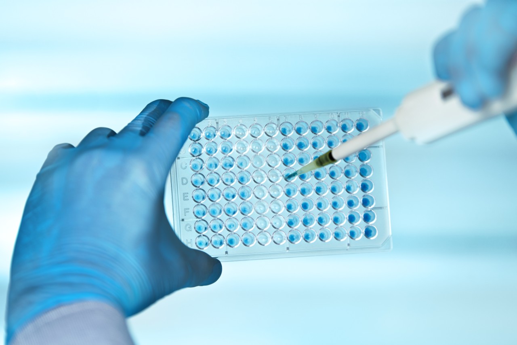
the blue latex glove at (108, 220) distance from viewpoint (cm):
29.9
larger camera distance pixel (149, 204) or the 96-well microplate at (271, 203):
96-well microplate at (271, 203)
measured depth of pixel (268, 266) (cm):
39.2
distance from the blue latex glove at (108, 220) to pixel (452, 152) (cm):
24.2
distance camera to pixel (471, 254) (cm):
40.9
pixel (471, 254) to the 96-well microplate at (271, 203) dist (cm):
14.6
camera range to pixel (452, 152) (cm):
41.4
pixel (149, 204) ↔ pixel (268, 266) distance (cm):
11.4
